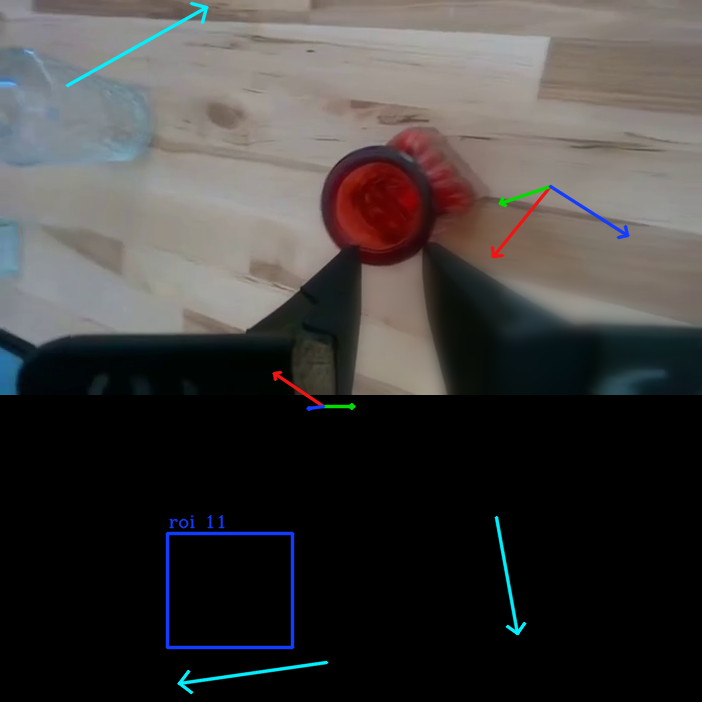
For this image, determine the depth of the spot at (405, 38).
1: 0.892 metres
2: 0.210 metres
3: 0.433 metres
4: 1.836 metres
2
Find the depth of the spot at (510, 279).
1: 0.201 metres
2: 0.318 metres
1
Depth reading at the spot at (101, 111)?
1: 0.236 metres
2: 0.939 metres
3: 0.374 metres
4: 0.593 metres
1
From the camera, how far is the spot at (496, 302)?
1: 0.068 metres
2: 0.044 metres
1
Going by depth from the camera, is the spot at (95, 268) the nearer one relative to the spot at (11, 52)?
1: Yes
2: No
2
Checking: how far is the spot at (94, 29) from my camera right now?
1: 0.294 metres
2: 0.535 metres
1
